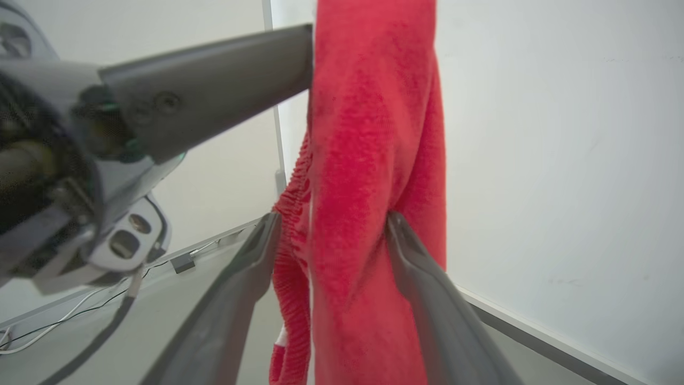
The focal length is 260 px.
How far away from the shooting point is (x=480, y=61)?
473 millimetres

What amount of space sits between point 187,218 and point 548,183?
35.76 inches

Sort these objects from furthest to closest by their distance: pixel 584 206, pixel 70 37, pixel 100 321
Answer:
pixel 100 321
pixel 70 37
pixel 584 206

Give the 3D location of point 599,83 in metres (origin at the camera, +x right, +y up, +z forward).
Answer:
(0.387, 0.195, 0.371)

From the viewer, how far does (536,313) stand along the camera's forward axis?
0.553 m

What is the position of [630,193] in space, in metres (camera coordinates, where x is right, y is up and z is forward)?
(0.449, 0.030, 0.385)

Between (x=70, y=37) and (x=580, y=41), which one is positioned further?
(x=70, y=37)

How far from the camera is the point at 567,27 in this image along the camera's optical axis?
0.374 meters

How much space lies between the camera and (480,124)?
0.510 metres

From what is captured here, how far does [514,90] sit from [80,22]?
89.3 cm

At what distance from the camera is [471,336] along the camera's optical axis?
0.200ft

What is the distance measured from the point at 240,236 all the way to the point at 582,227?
92.6cm

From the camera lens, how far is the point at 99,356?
1.901 ft

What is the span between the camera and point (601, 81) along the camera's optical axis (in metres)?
0.369

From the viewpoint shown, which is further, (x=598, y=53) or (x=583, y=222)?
(x=583, y=222)

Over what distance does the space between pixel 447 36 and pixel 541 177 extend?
0.323 m

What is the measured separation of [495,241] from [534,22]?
40.6 cm

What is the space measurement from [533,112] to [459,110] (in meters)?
0.130

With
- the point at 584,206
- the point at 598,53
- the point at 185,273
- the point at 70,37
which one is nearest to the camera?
the point at 598,53

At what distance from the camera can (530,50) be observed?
0.416 metres

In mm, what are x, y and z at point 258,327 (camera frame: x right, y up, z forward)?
(-227, -307, 691)

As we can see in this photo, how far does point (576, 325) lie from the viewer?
0.502 m

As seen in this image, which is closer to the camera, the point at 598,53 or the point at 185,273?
the point at 598,53
